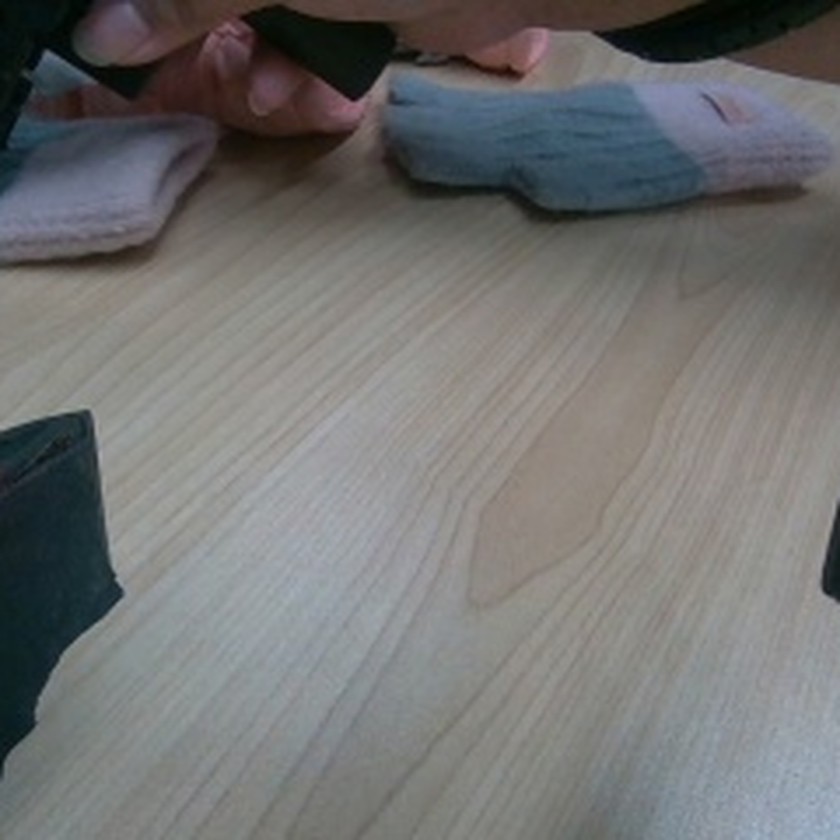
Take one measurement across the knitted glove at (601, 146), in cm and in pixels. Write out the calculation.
Physical size ≈ 15.9 cm
Edge pixels: (385, 139), (830, 154)
Size in pixels = √((830 - 385)² + (154 - 139)²) = 445 px
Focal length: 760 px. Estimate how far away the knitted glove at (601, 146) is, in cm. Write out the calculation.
Depth = focal length · physical size / size in pixels = 760 · 15.9 / 445 = 27.2 cm
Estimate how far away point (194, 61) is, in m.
0.273
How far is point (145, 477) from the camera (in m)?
0.167
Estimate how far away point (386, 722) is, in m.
0.128
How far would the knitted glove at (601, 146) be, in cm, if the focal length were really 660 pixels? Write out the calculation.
Depth = focal length · physical size / size in pixels = 660 · 15.9 / 445 = 23.6 cm
